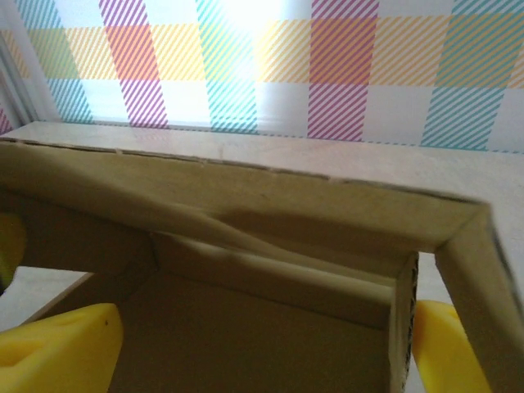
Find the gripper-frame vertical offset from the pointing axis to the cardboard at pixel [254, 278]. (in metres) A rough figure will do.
down by 0.08m
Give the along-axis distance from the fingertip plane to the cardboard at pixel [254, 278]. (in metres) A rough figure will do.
approximately 0.11m
